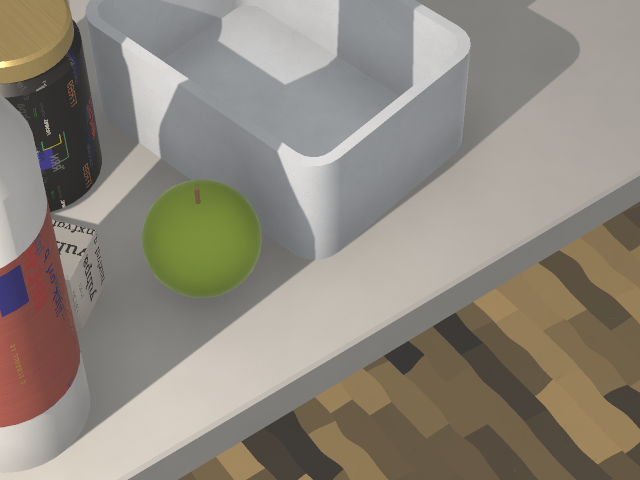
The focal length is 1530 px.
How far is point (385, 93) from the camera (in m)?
0.905
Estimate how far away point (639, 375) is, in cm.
163.8
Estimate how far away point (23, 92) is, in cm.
77.4
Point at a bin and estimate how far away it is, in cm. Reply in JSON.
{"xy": [291, 95], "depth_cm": 90.5}
